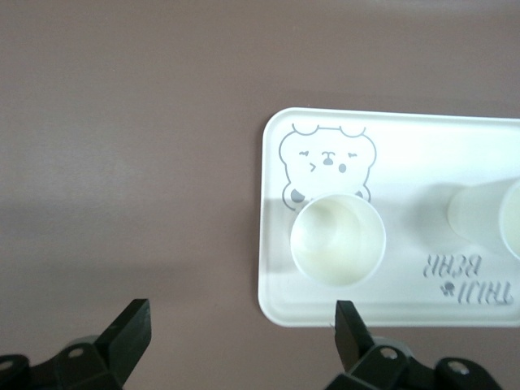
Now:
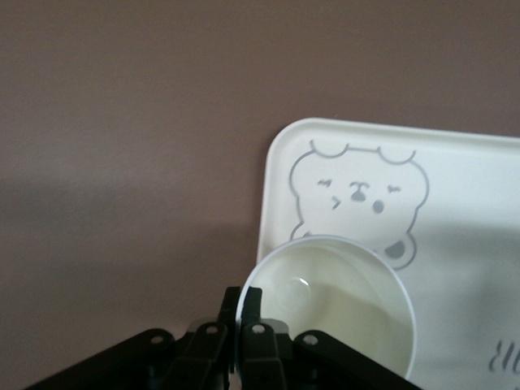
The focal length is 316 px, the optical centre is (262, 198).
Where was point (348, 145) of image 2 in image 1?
[318, 125]
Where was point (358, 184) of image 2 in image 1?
[327, 153]
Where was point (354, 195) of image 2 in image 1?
[325, 161]
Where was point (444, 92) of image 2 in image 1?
[382, 84]
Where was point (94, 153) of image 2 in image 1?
[134, 142]
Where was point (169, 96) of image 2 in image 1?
[187, 97]
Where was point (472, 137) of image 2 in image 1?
[402, 115]
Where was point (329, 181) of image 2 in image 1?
[307, 152]
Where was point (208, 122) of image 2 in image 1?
[217, 114]
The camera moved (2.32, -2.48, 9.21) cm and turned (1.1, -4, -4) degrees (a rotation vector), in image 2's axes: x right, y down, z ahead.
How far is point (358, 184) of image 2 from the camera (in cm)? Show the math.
Same point in image 1: (327, 153)
Lens distortion: small
Without the rotation = (327, 153) rotated by (-1.1, 4, 4) degrees = (353, 164)
Parallax in y = 164 - 184 = -20 px
Pixels from centre = 164 - 198 = -34 px
Depth = (focal length * move down - pixels from centre * move ahead) / parallax = (316 * (-2.48) - (-34) * 9.21) / (-20) = (-783.68 - (-313.14)) / (-20) = -470.54 / (-20) = 23.5 cm
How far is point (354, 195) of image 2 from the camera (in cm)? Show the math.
Same point in image 1: (325, 161)
Lens distortion: small
Without the rotation = (325, 161) rotated by (-1.1, 4, 4) degrees = (350, 172)
Parallax in y = 172 - 195 = -23 px
Pixels from centre = 172 - 198 = -26 px
Depth = (focal length * move down - pixels from centre * move ahead) / parallax = (316 * (-2.48) - (-26) * 9.21) / (-23) = (-783.68 - (-239.46)) / (-23) = -544.22 / (-23) = 23.7 cm
